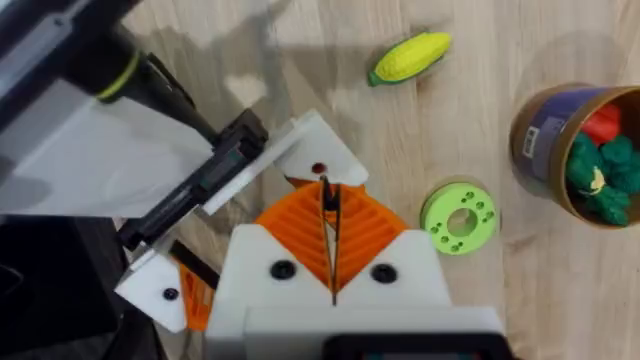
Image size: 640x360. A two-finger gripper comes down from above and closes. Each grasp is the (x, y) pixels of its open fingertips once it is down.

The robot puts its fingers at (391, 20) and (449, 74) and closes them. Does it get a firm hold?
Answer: Yes

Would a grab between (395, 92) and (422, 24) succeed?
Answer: Yes

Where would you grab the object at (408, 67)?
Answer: [[395, 32], [415, 84]]

